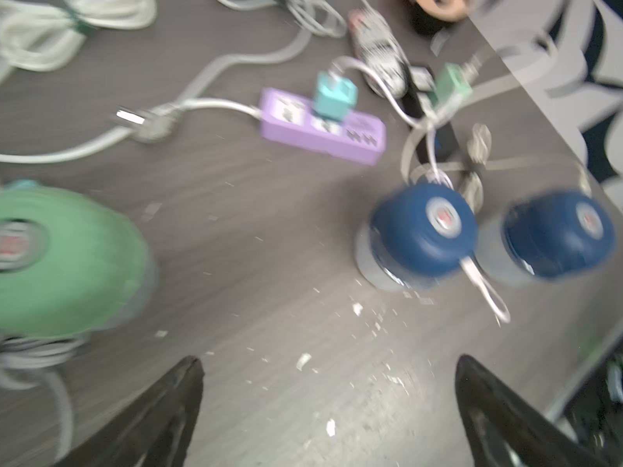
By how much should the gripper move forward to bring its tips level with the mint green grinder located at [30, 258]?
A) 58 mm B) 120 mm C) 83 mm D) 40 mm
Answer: A
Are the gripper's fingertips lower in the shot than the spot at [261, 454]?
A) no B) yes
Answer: A
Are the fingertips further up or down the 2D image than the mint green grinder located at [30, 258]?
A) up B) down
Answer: B
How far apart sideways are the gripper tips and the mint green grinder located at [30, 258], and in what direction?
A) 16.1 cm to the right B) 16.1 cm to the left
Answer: B
